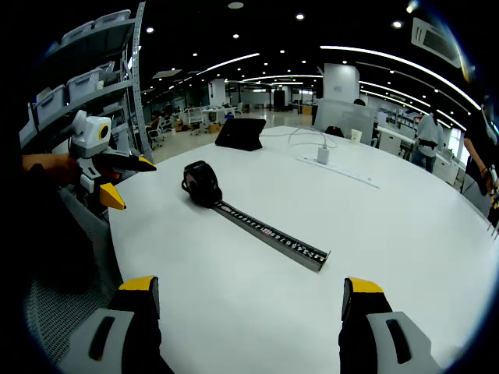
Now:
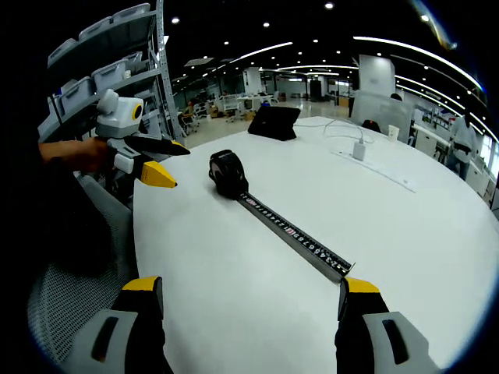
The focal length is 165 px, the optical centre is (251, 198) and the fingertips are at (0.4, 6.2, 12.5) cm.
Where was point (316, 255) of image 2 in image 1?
[294, 249]
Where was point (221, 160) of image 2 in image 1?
[195, 171]
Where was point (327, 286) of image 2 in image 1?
[309, 276]
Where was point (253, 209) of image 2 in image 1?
[229, 215]
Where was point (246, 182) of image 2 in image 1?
[220, 191]
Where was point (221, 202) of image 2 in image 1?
[196, 211]
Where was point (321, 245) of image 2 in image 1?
[297, 240]
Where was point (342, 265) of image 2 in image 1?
[318, 254]
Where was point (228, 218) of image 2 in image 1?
[204, 225]
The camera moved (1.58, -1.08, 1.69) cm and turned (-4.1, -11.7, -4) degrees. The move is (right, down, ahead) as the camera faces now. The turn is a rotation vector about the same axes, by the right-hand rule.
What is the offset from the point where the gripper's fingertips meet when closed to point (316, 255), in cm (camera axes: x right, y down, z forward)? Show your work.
Same point in image 1: (294, 249)
Lens distortion: too large to triangulate
Estimated depth ~ 19.4 cm
Right of the camera ~ 8.4 cm
Down from the camera ~ 7.4 cm
From the fingertips = (right, down, depth) - fingertips = (8.4, 7.4, 19.4) - (0.4, 6.2, 12.5) = (8.0, 1.2, 6.9) cm
Between the fingers? no
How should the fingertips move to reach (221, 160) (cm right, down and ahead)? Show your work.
Same point in image 1: (195, 171)
Lens distortion: too large to triangulate
Estimated depth ~ 29.6 cm
Right of the camera ~ -5.7 cm
Down from the camera ~ -7.0 cm
From the fingertips = (right, down, depth) - fingertips = (-5.7, -7.0, 29.6) - (0.4, 6.2, 12.5) = (-6.1, -13.2, 17.1) cm
Between the fingers? no
